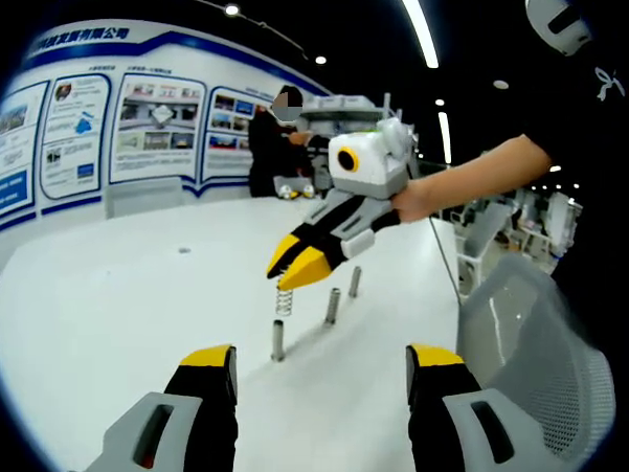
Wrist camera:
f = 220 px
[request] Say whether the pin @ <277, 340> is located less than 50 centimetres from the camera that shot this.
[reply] yes
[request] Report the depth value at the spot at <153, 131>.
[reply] 149.2 centimetres
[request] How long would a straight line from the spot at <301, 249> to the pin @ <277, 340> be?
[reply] 10.5 centimetres
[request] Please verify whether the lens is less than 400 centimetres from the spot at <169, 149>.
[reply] yes
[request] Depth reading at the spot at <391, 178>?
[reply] 20.2 centimetres
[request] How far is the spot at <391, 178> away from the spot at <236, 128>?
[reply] 257.7 centimetres
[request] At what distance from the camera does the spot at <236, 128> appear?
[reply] 225.5 centimetres
